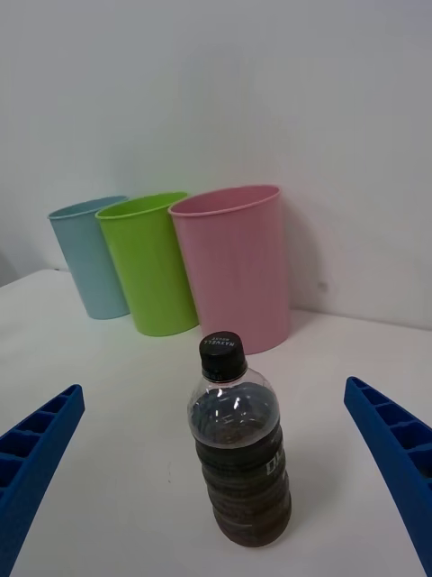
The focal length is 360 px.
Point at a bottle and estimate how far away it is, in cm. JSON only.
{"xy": [238, 442], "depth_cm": 23.9}
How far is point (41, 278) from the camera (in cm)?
109.4
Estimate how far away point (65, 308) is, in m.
0.834
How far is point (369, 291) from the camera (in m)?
0.541
